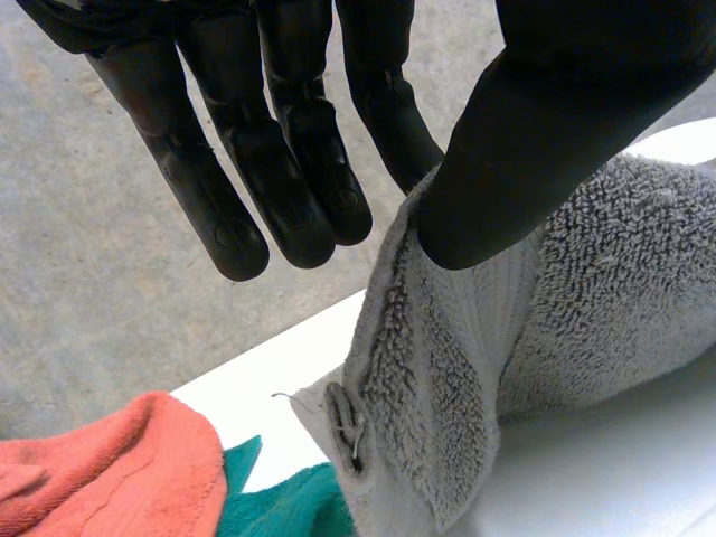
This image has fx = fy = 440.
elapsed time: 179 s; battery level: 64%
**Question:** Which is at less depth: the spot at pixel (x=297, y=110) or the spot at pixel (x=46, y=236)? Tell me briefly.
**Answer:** Going with the spot at pixel (x=297, y=110).

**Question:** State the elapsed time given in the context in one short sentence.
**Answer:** The elapsed time is 179 s.

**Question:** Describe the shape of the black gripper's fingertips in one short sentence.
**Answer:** The fingertips are rounded.

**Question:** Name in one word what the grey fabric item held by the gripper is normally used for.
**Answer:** Drying

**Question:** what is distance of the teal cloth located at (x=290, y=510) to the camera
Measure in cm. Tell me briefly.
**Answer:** I'd say 23.7 cm.

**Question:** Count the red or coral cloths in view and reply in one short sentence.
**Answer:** There is one coral cloth in view.

